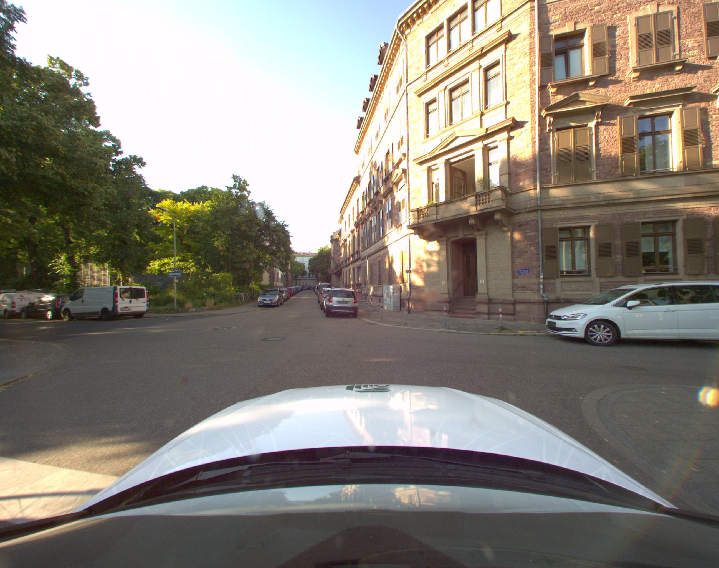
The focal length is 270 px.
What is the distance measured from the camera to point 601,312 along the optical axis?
7.12 metres

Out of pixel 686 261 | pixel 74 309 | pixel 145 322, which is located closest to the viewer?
pixel 686 261

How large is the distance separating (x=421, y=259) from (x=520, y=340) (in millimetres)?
7742

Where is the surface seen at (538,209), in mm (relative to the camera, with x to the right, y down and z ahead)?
(7069, -2905, 10923)

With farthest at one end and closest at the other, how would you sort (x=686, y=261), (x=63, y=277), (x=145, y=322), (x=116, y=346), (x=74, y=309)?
(x=63, y=277)
(x=74, y=309)
(x=145, y=322)
(x=686, y=261)
(x=116, y=346)

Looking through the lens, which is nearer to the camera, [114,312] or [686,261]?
[686,261]

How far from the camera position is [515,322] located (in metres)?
11.3

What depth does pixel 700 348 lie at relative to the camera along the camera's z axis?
652 cm

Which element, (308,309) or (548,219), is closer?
(548,219)

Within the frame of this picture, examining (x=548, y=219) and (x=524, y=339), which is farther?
(x=548, y=219)

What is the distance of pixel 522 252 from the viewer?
1138 centimetres

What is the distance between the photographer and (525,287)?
11.3 meters

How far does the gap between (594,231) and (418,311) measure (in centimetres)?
834

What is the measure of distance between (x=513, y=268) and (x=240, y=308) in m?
19.8

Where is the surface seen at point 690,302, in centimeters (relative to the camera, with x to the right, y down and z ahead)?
(798, 49, 658)

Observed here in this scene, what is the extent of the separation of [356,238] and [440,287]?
66.2 ft

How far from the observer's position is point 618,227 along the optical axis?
10.3 meters

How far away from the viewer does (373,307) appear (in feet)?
69.3

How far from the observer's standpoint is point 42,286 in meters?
24.9

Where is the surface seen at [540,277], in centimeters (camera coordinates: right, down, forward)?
(713, -20, 1091)

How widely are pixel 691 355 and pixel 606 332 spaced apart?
1.43 metres

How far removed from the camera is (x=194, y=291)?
66.4 feet

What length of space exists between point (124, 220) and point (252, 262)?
12.7 metres
